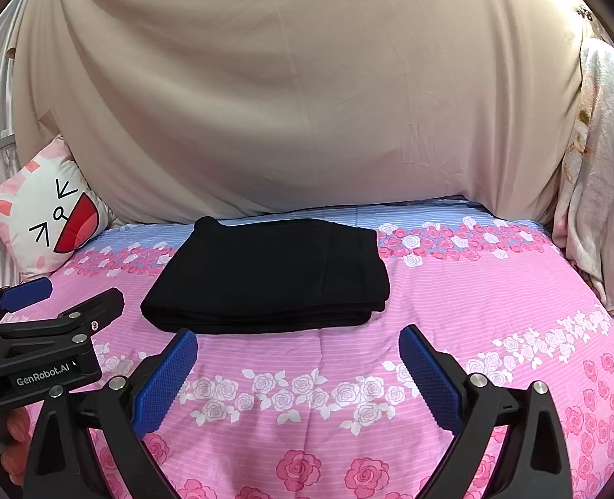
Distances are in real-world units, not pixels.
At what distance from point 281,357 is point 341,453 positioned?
0.12 m

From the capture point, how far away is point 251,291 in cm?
27.0

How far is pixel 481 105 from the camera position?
0.33 metres

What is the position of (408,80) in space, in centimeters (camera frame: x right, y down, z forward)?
(16.2, -26.5, 31.2)

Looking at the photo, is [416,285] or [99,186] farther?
[99,186]

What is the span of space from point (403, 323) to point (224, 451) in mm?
230

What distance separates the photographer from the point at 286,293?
261 mm

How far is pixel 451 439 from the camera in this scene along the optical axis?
0.475ft

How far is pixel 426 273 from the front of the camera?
1.142ft

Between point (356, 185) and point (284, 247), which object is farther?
point (356, 185)

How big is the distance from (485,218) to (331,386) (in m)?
0.49

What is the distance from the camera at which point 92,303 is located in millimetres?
96

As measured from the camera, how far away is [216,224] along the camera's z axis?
41.2cm

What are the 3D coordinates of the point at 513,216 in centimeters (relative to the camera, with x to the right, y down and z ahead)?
(47.5, -7.7, 44.0)

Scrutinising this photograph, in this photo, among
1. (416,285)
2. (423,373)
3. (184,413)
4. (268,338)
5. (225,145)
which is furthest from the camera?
(225,145)

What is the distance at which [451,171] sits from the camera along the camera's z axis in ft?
1.39

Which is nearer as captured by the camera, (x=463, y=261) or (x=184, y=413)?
(x=184, y=413)

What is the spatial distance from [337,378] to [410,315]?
12.2 centimetres

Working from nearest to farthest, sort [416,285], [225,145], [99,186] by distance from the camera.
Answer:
[416,285]
[225,145]
[99,186]

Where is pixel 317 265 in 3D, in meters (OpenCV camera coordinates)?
(0.013, 0.019, 0.296)

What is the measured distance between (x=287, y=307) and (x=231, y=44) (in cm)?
38.4

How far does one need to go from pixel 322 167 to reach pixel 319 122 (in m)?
0.08

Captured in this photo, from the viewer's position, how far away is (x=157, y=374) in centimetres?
7.0
